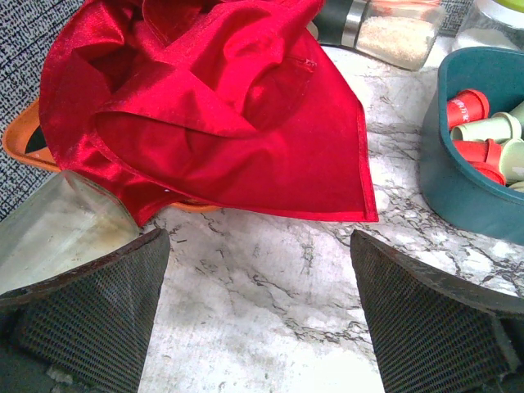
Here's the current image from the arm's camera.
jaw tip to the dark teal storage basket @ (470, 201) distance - 0.16 m.
